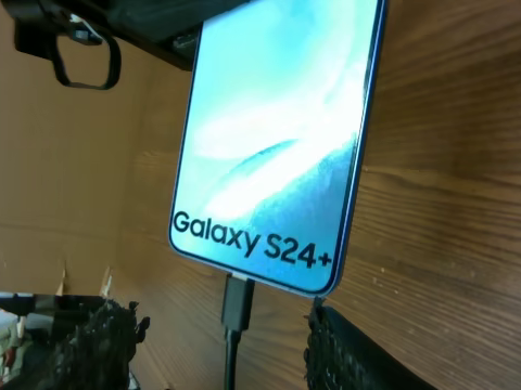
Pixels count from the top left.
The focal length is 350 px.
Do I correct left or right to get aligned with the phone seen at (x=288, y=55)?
Right
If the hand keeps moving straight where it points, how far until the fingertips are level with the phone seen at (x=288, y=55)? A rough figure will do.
6 centimetres
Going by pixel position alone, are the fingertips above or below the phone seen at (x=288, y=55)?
Below
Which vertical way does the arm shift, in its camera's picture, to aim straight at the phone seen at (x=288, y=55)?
Up
